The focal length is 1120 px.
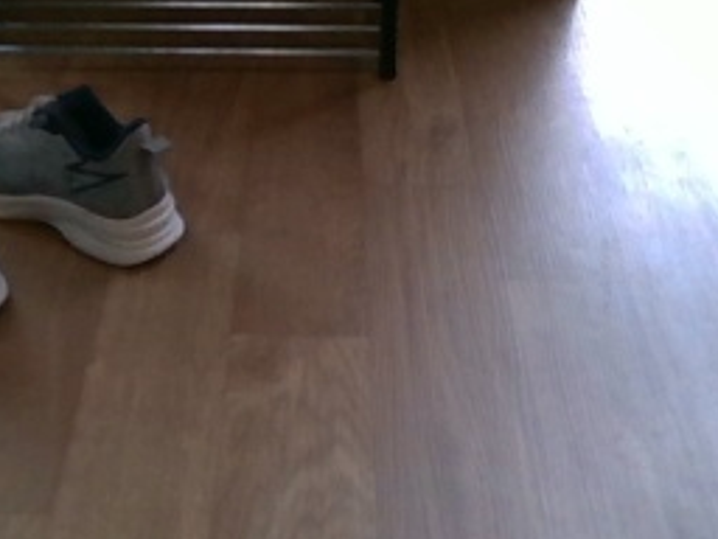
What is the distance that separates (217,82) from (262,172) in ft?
0.639

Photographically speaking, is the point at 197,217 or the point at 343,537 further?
the point at 197,217

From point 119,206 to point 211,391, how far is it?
0.628 feet

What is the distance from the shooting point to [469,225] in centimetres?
102.0

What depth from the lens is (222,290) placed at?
36.73 inches

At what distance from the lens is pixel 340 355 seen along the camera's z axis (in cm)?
87.7

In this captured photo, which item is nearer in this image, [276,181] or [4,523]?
[4,523]

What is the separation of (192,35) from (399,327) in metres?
0.568

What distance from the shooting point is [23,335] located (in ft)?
2.899

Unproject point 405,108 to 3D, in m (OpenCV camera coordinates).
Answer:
(0.048, -0.173, 1.190)

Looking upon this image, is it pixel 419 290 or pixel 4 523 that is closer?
pixel 4 523

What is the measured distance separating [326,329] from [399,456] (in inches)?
5.54

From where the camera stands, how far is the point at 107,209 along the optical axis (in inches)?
36.55

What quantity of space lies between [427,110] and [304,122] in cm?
13.3

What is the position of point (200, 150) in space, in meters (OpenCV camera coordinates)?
(-0.159, -0.119, 1.107)

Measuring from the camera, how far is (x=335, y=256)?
97.3 cm

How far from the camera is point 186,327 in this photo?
897mm

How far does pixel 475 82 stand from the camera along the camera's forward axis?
1243mm

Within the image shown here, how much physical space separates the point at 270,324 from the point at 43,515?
0.241 m

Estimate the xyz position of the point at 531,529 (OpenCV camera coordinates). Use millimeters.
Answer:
(111, 168, 754)

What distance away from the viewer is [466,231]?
1012mm
